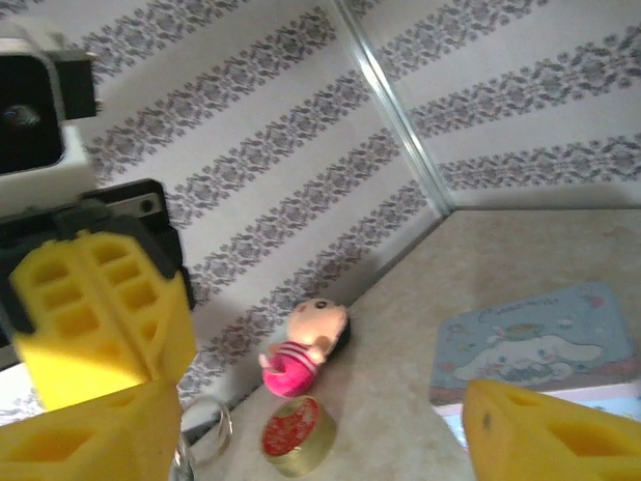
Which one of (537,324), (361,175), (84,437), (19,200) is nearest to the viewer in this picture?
(84,437)

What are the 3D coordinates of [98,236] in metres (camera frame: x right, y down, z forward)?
(-0.080, -0.001, 0.146)

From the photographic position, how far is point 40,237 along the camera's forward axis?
15.0 centimetres

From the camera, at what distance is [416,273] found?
2.532 ft

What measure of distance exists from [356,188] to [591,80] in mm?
446

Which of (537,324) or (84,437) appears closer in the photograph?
(84,437)

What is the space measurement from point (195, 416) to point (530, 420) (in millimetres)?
808

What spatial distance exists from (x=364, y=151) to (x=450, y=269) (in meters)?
0.31

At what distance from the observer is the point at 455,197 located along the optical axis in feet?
2.99

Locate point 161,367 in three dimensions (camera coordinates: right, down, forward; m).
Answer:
(-0.047, 0.038, 0.120)

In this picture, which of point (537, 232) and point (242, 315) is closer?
point (537, 232)

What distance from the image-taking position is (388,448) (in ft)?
1.52

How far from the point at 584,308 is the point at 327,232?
531mm

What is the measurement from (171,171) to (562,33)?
24.64 inches

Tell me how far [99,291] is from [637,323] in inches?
19.64

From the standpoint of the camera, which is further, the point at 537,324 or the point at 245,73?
the point at 245,73

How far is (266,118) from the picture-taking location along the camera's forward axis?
780mm

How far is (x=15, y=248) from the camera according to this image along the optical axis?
0.451ft

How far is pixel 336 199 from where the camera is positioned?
85.1 centimetres

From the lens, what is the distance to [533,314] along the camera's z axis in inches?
16.07

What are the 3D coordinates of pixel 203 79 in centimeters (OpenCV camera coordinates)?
(-20.9, -28.8, 73.0)

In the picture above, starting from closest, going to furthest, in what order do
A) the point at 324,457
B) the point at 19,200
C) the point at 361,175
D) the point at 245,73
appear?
1. the point at 19,200
2. the point at 324,457
3. the point at 245,73
4. the point at 361,175

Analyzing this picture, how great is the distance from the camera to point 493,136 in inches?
28.50
